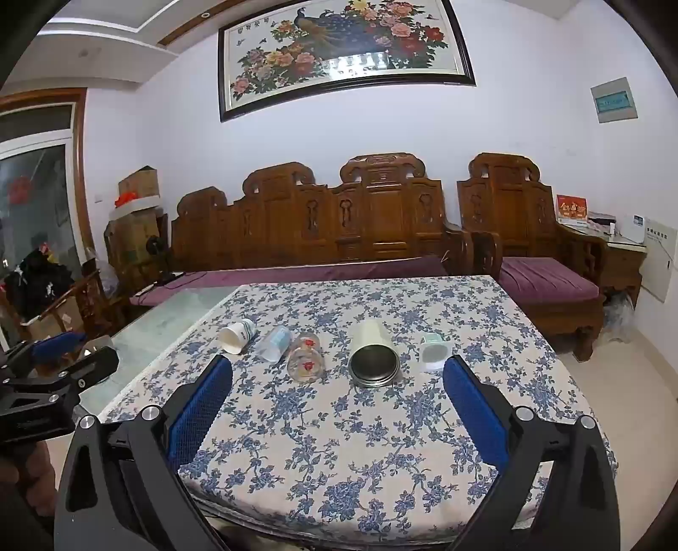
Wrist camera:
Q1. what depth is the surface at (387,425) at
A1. ~35.6 centimetres.

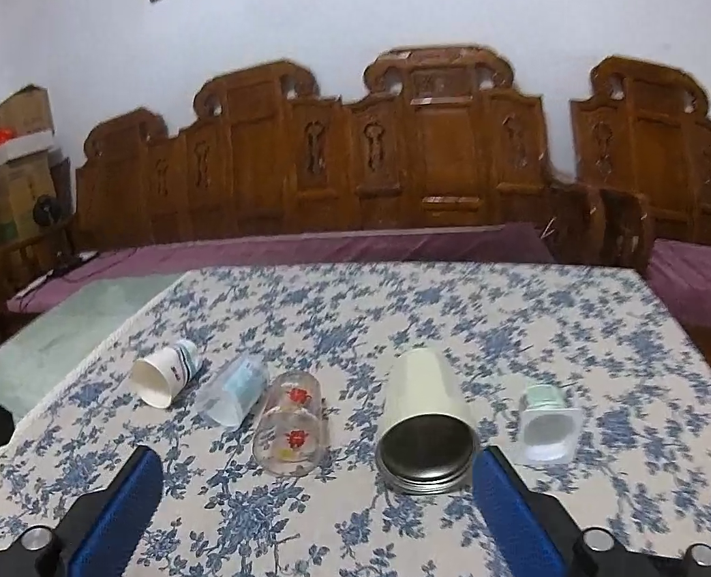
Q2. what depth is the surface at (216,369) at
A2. ~55.3 centimetres.

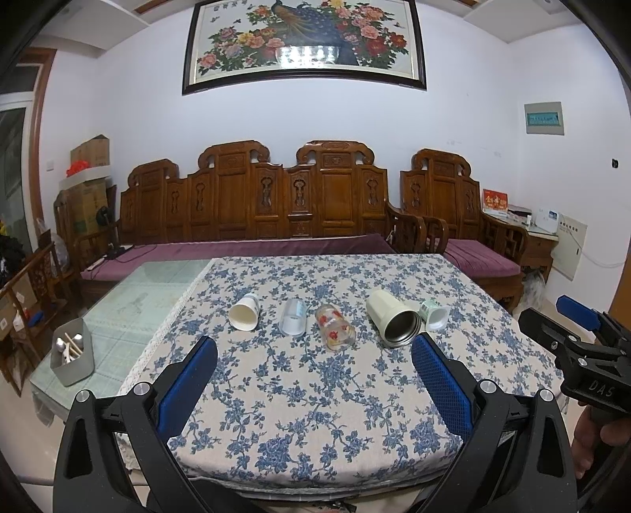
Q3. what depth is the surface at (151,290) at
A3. ~70.9 centimetres.

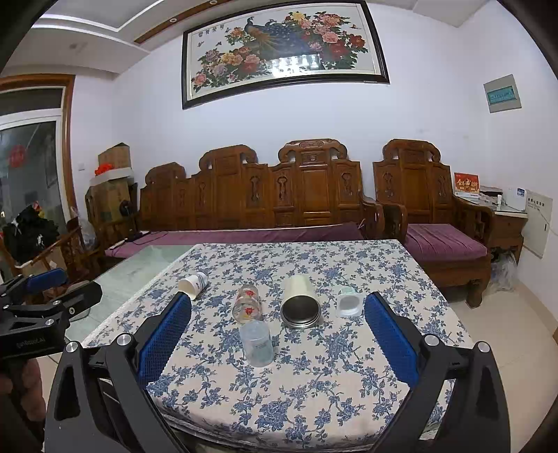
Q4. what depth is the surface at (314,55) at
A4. ~127.1 centimetres.

